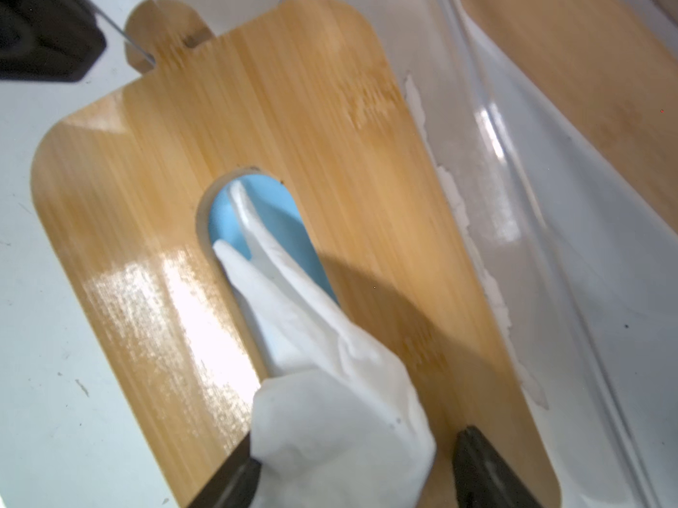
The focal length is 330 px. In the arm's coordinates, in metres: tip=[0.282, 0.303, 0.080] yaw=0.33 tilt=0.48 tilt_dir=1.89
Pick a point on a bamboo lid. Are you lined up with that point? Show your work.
Bamboo lid: at (172, 280)
Spot straight below the gripper: (359, 365)
Offset right in the image ≈ -0.055 m
Offset up in the image ≈ 0.044 m
Image right, in the arm's axes = (cos(yaw), sin(yaw)) = (cos(0.33), sin(0.33)) = (0.946, 0.324)
Image up, in the arm's axes = (-sin(yaw), cos(yaw)) = (-0.324, 0.946)
Move = offset right × image right + offset up × image up = -0.055 × (0.946, 0.324) + 0.044 × (-0.324, 0.946) = (-0.066, 0.024) m
Target = tip + move = (0.282, 0.303) + (-0.066, 0.024) = (0.216, 0.327) m
Length of the move = √((-0.066)² + 0.024²) = 0.070 m
Lined up (within 0.02 m)? 0.070 ≥ 0.02, so no
